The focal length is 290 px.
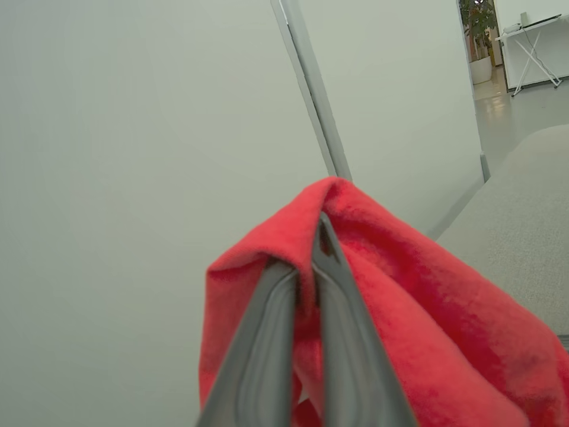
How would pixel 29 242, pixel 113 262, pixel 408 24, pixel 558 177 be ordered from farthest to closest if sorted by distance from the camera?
pixel 408 24 > pixel 558 177 > pixel 113 262 > pixel 29 242

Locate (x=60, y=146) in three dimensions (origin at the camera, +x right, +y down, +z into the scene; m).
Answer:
(-0.322, -0.096, 0.415)

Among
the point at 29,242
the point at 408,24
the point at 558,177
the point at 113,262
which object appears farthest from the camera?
the point at 408,24

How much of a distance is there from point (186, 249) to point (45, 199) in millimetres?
224

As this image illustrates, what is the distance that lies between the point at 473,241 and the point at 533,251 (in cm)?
11.0

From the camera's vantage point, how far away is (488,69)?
12.080 ft

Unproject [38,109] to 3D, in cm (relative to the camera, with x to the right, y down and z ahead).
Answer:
(-34.1, -14.5, 39.6)

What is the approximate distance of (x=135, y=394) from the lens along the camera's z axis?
0.503m

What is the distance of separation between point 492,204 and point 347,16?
0.637m

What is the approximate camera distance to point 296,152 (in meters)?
0.687

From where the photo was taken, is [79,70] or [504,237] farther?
[504,237]

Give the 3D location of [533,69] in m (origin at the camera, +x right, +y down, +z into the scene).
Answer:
(2.906, -1.677, 3.051)

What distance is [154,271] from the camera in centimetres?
51.2

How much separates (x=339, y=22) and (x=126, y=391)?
3.133ft

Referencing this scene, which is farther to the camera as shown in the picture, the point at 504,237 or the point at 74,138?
the point at 504,237

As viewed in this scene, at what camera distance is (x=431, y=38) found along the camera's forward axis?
40.59 inches

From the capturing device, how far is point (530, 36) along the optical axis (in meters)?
2.919

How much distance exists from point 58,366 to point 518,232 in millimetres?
852

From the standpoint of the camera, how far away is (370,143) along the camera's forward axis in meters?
0.845

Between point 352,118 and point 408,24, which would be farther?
point 408,24

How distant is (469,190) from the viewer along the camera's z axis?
49.70 inches

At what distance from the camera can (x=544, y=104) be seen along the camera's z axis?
8.750 feet

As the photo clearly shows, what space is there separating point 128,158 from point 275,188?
0.978 feet
